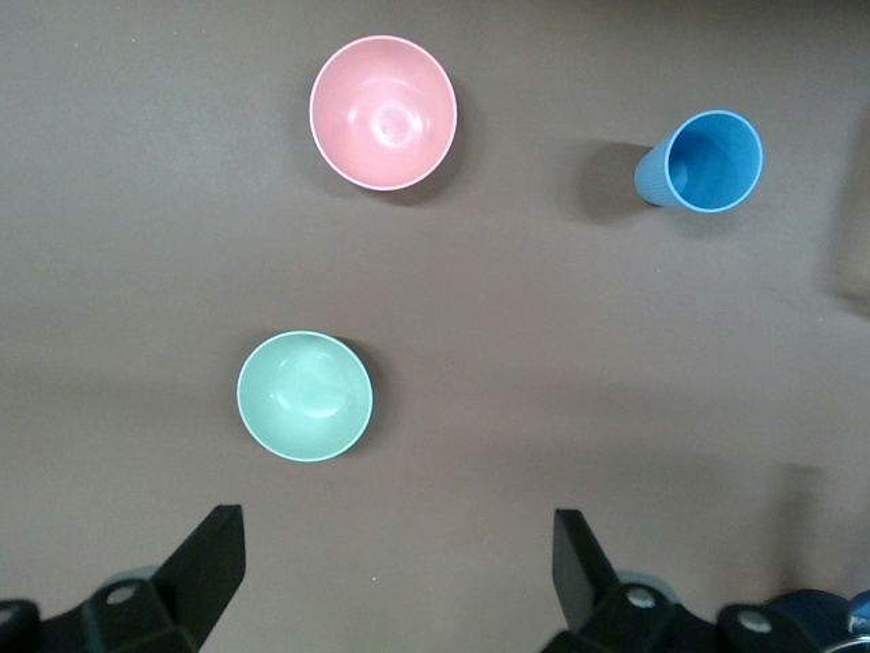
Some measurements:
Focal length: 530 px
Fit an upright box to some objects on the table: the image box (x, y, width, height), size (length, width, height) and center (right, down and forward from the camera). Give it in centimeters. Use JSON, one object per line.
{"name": "blue cup", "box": [635, 110, 128, 102], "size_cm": [8.3, 8.3, 10.0], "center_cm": [23.6, -14.7, 48.9]}
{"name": "pink bowl", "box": [310, 35, 147, 155], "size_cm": [13.4, 13.3, 4.2], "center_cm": [-4.8, -20.2, 51.2]}
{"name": "mint green bowl", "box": [237, 331, 135, 132], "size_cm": [13.4, 12.6, 4.0], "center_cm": [-13.3, 7.2, 55.7]}

